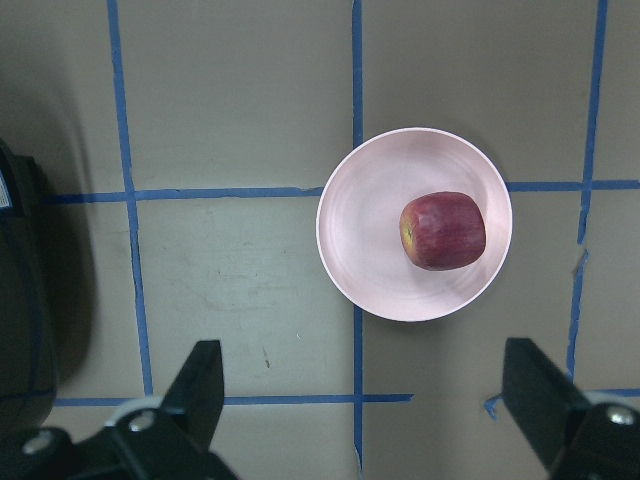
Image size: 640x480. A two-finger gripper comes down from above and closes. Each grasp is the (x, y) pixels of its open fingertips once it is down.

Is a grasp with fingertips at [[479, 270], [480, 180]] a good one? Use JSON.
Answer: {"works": false, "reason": "slips"}

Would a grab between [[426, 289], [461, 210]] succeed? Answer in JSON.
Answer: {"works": false, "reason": "finger_hits_object"}

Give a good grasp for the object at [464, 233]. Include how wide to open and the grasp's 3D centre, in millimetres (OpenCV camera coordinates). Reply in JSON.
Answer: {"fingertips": [[394, 234], [489, 225]], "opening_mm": 90, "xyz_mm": [108, -8, 444]}

